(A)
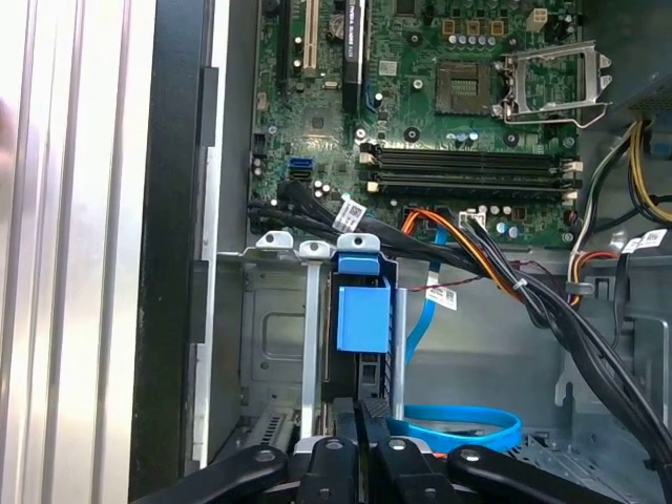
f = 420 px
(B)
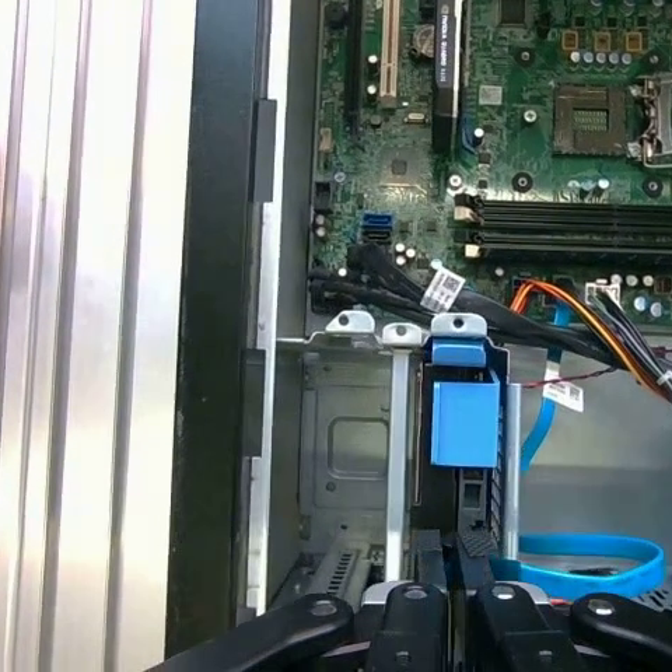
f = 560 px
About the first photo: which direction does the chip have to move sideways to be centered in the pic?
left
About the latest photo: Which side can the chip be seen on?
right
